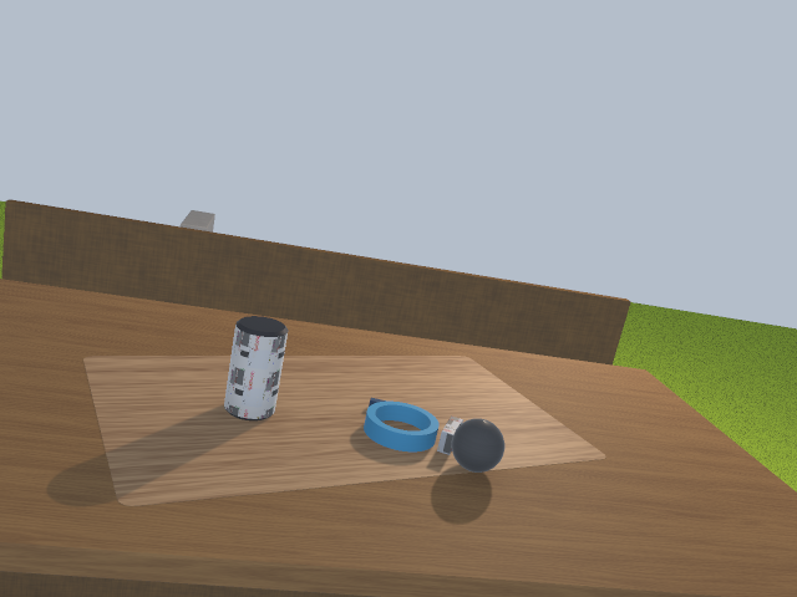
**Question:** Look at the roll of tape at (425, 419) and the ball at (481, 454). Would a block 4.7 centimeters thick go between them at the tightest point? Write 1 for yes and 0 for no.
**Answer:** 0

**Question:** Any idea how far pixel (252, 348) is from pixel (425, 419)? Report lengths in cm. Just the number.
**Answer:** 26.0

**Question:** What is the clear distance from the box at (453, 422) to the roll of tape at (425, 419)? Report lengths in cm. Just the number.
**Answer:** 0.8

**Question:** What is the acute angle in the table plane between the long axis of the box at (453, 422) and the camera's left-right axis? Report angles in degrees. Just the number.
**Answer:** 73

